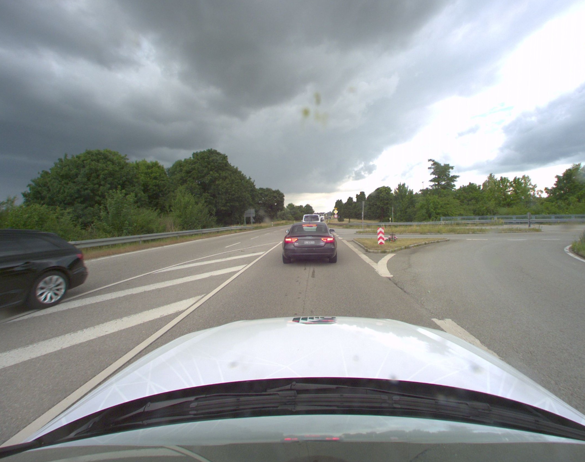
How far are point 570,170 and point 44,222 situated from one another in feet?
199

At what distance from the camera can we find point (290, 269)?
793cm

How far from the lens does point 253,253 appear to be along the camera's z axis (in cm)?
1185

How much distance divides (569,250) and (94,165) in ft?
129

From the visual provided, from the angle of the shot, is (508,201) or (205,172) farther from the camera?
(508,201)

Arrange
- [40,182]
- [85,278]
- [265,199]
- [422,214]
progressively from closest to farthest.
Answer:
[85,278] → [40,182] → [422,214] → [265,199]

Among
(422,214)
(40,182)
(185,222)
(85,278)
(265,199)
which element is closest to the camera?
(85,278)

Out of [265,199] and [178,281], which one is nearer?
[178,281]

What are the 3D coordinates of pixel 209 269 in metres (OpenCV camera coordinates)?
(-2.53, 1.15, 8.42)

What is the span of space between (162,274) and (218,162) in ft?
108

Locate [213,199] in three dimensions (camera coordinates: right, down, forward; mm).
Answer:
(-10849, -4360, 37364)

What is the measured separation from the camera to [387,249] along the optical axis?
11.4m

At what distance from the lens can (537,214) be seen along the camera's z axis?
109 feet

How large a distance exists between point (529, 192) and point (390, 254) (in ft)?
170

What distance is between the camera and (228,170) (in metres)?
39.5

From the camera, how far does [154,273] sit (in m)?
8.06

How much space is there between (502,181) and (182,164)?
54.6 m

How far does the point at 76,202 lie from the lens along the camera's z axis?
28.5 m

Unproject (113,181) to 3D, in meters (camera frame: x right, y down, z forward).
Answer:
(-19.92, -5.52, 30.99)

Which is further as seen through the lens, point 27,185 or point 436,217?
point 436,217

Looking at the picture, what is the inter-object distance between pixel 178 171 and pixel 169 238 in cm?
2750

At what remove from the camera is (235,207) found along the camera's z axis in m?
38.4

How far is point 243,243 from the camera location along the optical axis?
17.0 m
